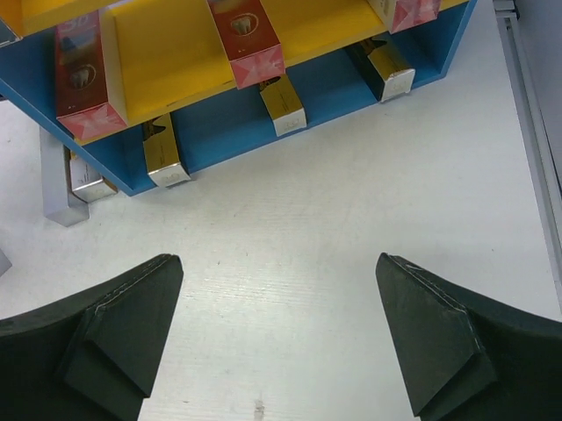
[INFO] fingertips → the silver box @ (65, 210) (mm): 435
